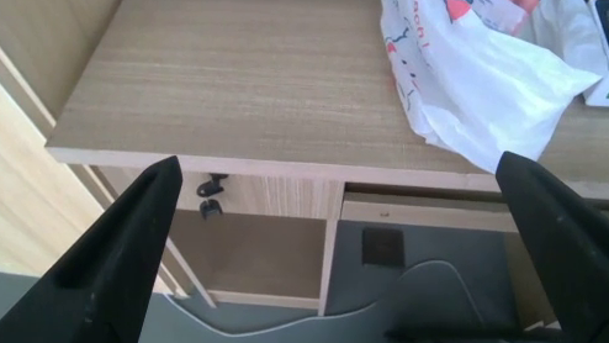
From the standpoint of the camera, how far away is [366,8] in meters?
0.56

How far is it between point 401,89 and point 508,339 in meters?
0.82

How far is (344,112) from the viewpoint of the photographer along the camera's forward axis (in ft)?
1.47

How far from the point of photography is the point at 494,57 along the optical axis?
335 millimetres

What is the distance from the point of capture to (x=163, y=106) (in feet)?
1.47

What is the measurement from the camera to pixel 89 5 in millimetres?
513

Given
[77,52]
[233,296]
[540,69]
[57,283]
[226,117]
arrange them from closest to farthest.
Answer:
[57,283], [540,69], [226,117], [77,52], [233,296]

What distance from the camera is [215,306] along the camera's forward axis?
1003 millimetres

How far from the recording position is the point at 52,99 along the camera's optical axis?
1.524 feet

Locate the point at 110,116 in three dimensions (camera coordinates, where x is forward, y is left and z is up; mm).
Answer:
(439, 212, 60)

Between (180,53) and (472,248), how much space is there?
0.94 meters

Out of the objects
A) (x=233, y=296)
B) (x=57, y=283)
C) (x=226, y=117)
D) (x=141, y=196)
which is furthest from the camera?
(x=233, y=296)

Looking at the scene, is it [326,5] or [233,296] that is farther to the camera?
[233,296]

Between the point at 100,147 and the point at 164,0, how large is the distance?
0.838 ft

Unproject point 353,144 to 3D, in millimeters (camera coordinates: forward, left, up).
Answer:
(424, -51, 27)

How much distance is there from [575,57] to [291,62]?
29.2 cm

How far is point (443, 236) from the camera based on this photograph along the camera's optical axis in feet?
3.71

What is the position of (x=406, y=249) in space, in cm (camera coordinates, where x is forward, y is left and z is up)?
(110.1, -27.9, -21.5)

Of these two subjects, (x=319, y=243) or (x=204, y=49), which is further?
(x=319, y=243)

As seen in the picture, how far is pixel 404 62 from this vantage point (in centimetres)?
45.4

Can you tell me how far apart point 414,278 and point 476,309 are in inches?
6.51

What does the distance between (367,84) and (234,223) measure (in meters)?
0.63

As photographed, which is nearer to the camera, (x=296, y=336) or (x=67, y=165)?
(x=67, y=165)
